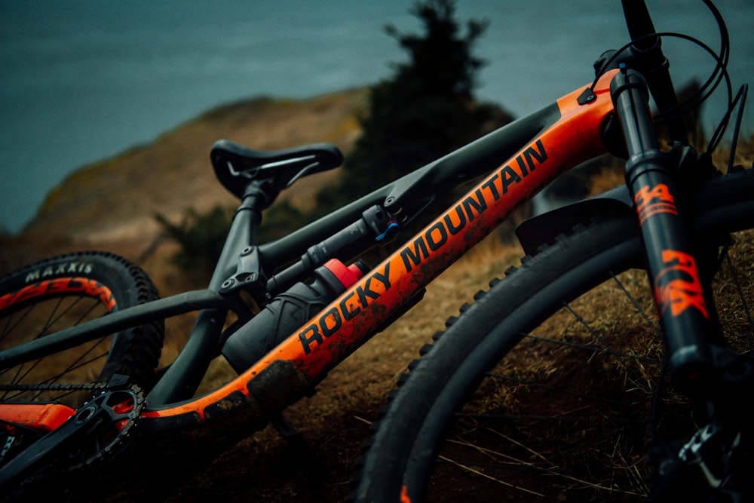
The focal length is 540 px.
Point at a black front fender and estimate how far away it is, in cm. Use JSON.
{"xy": [571, 217], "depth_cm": 80.1}
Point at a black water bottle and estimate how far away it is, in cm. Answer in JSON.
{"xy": [289, 313], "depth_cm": 86.9}
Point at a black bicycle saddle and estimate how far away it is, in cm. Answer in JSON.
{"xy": [270, 164], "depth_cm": 116.6}
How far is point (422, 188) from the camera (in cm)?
93.6
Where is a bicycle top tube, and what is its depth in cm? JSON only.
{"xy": [417, 183], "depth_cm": 92.8}
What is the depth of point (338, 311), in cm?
81.7
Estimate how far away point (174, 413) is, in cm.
83.6
